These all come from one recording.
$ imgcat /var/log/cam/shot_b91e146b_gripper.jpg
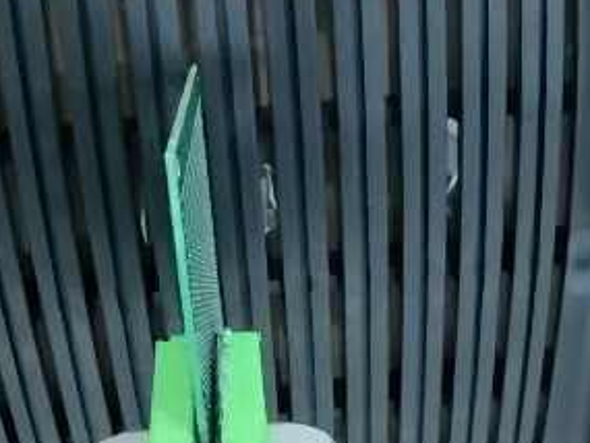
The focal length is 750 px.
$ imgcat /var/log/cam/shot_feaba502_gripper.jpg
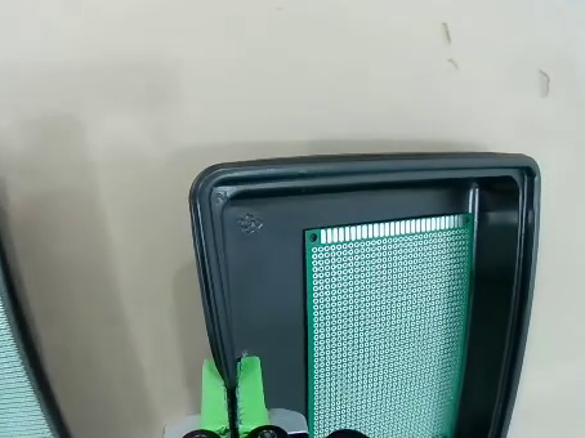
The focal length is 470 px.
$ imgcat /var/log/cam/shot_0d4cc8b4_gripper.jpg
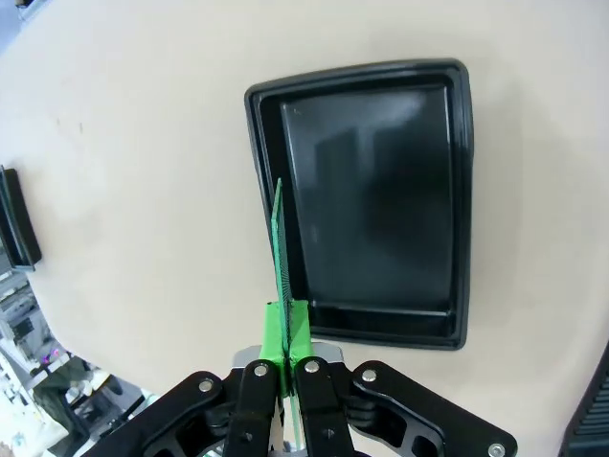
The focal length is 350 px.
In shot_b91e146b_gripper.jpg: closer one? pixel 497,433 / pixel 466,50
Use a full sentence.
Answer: Checking pixel 497,433 against pixel 466,50, the one with less depth is pixel 466,50.
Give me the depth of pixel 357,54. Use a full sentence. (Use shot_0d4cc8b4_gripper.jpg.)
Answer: The distance from the camera to pixel 357,54 is 0.207 meters.
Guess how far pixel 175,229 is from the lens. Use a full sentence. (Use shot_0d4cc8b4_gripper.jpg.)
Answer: The camera depth at pixel 175,229 is 0.321 meters.
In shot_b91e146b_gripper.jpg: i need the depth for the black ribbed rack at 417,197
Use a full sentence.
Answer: Looking through the camera, the black ribbed rack at 417,197 is about 0.186 meters away.
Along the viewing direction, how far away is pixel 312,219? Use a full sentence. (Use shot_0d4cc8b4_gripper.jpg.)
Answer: The picture puts pixel 312,219 at a depth of 0.260 meters.
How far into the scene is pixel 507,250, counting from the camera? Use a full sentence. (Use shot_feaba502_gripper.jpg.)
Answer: The depth of pixel 507,250 is 0.174 meters.
